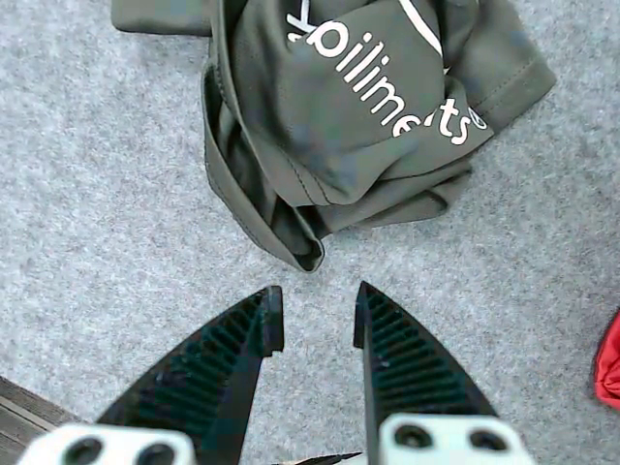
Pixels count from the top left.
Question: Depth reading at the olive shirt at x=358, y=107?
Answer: 18.2 centimeters.

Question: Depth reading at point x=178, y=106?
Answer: 23.4 centimeters.

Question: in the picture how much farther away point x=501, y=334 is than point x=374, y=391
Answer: 17.2 centimeters.

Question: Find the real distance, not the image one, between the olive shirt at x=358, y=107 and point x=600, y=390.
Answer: 21.9 centimeters.

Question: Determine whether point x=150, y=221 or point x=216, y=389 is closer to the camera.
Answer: Point x=216, y=389.

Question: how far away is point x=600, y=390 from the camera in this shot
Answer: 25.3 centimeters.

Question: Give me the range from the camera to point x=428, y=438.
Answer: 7.3 centimeters.

